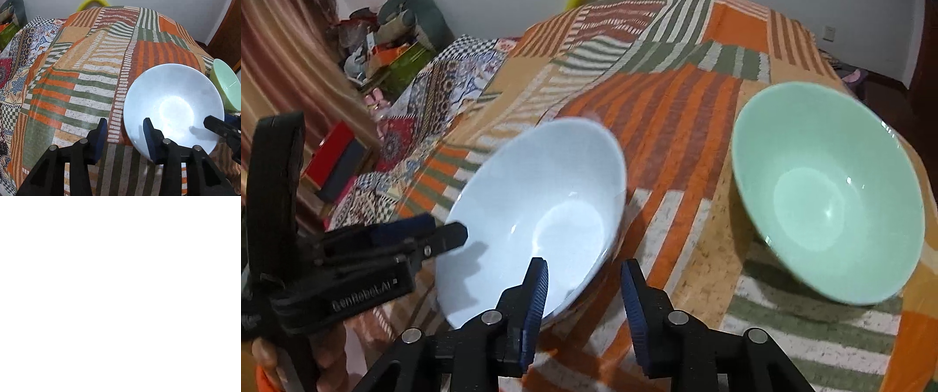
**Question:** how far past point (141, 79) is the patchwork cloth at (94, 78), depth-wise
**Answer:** 4.6 cm

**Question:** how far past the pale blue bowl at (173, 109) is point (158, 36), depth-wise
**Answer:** 16.1 cm

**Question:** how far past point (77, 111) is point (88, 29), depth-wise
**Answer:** 20.2 cm

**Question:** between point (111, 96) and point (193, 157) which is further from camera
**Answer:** point (111, 96)

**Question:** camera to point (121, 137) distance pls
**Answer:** 14.9 cm

